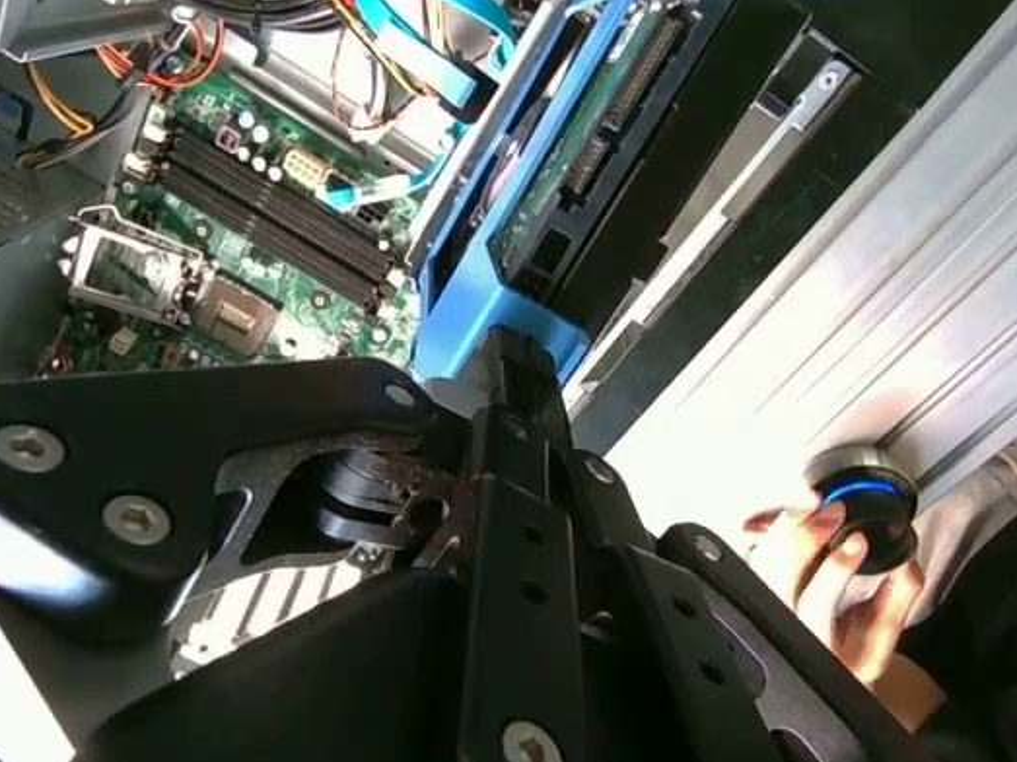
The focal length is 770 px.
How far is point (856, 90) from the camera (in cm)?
21.4
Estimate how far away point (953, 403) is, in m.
0.448
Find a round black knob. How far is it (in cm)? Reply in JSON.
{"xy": [860, 477], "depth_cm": 45.6}
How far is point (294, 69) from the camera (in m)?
0.388
